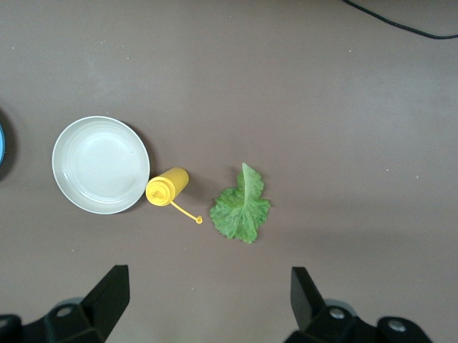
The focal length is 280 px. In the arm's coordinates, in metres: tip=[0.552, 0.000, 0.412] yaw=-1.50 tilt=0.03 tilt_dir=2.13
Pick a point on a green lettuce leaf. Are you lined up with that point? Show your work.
Green lettuce leaf: at (239, 212)
Spot straight below the gripper: (228, 175)
Gap right in the picture ~ 0.021 m
Gap up in the picture ~ -0.074 m
Picture right, in the arm's axes = (cos(yaw), sin(yaw)) = (cos(-1.50), sin(-1.50)) = (0.071, -0.997)
Picture up, in the arm's axes = (-sin(yaw), cos(yaw)) = (0.997, 0.071)
Move = gap right * picture right + gap up * picture up = 0.021 * (0.071, -0.997) + (-0.074) * (0.997, 0.071) = (-0.072, -0.026) m
Target = tip + move = (0.552, 0.000) + (-0.072, -0.026) = (0.480, -0.026) m
Distance to move = sqrt((-0.072)**2 + (-0.026)**2) = 0.077 m
Lined up (within 0.02 m)? 0.077 >= 0.02, so no
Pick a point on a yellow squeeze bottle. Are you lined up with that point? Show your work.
Yellow squeeze bottle: at (166, 186)
Spot straight below the gripper: (228, 175)
Gap right in the picture ~ -0.093 m
Gap up in the picture ~ 0.006 m (as if seen from straight overhead; perspective puts the point's pixel below the landing spot)
Picture right, in the arm's axes = (cos(yaw), sin(yaw)) = (cos(-1.50), sin(-1.50)) = (0.071, -0.997)
Picture up, in the arm's axes = (-sin(yaw), cos(yaw)) = (0.997, 0.071)
Move = gap right * picture right + gap up * picture up = -0.093 * (0.071, -0.997) + 0.006 * (0.997, 0.071) = (-0.001, 0.093) m
Target = tip + move = (0.552, 0.000) + (-0.001, 0.093) = (0.551, 0.093) m
Distance to move = sqrt((-0.001)**2 + 0.093**2) = 0.093 m
Lined up (within 0.02 m)? 0.093 >= 0.02, so no
